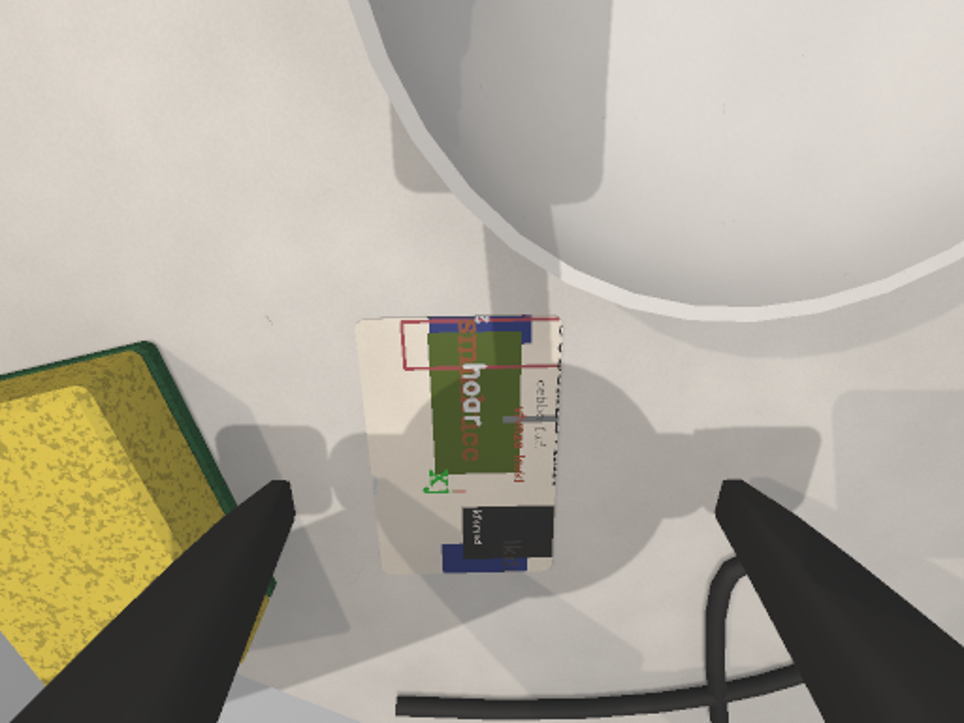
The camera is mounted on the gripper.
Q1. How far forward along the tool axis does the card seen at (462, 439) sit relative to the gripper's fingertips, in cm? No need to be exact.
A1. 2 cm

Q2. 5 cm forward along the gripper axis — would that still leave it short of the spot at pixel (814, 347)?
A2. nope

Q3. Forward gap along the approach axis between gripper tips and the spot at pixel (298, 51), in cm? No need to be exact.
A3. 3 cm

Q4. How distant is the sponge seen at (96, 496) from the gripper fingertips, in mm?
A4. 96 mm

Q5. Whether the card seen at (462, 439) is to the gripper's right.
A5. nope

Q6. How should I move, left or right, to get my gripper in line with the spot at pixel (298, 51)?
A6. left

